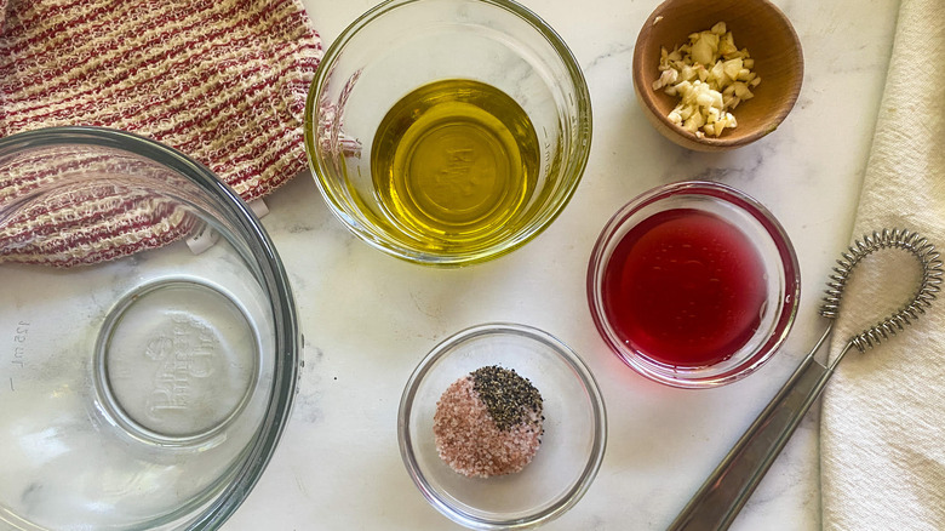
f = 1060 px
In this picture, how far from the camera is the black pepper seen at (507, 395)?
40 cm
How much is the width of the olive oil seen at (454, 163)?
6 cm
Edge to edge, how wide is the glass bowl rim seen at (785, 281)?
8 cm
teleop here, will the chopped garlic seen at (706, 80) fit between the pads at 5 cm open?
yep
